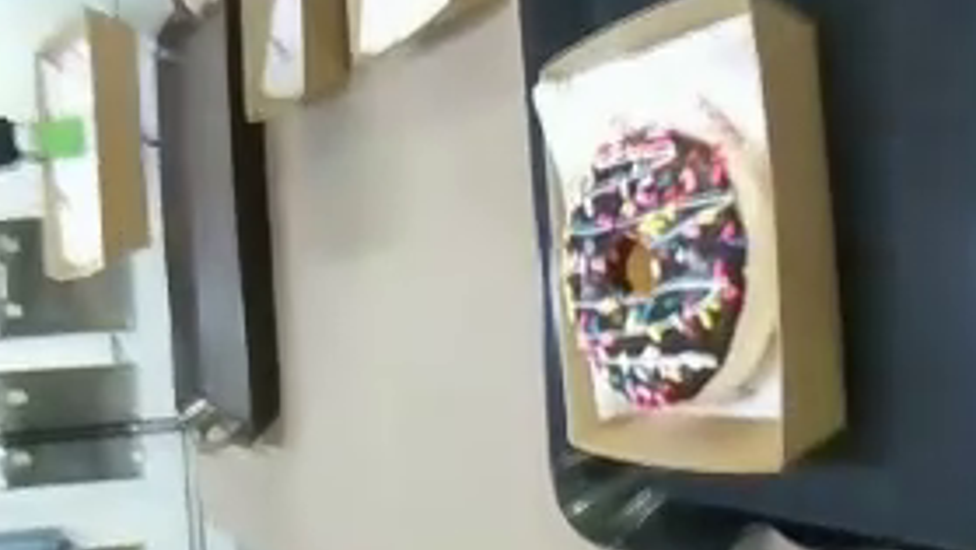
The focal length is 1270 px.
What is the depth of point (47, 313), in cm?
453.3
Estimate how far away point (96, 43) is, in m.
0.701
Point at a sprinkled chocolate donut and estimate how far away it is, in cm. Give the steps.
Location: (659, 229)
Edges: (655, 131), (655, 408)
Size in pixels = 408 - 131 = 277 px
Physical size ≈ 9.0 cm
Depth = focal length * physical size / size in pixels = 1270 * 9.0 / 277 = 41.3 cm
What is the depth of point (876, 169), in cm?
35.4
